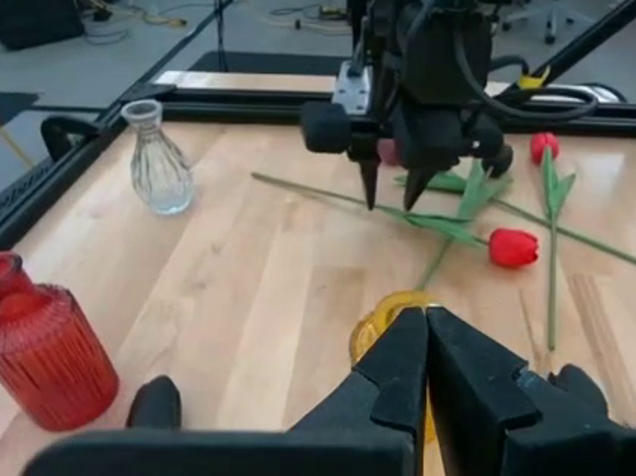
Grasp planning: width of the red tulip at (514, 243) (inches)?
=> 1.7 inches
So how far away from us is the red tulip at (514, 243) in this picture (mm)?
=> 453 millimetres
